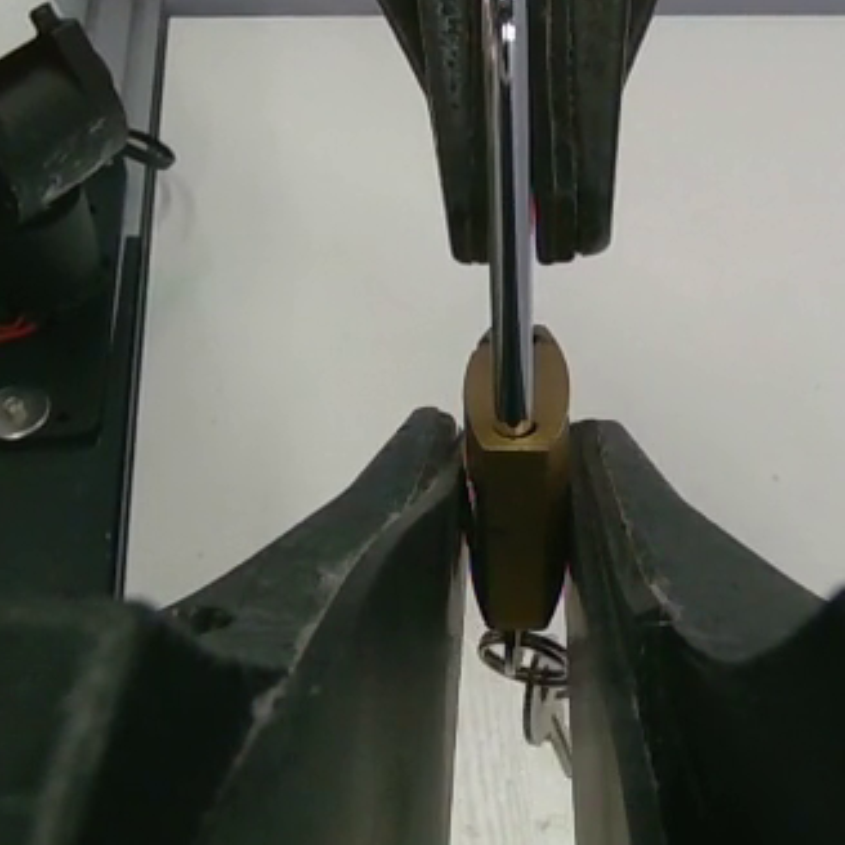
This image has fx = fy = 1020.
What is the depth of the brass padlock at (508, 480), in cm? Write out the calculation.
True span: about 1.2 cm
Edge pixels: (470, 480), (568, 480)
Span in the image = 568 - 470 = 98 px
Distance = focal length * true span / span in the image = 1020 * 1.2 / 98 = 12.5 cm
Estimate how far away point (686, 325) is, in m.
0.556
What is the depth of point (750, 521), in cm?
47.6
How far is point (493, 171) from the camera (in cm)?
10.9
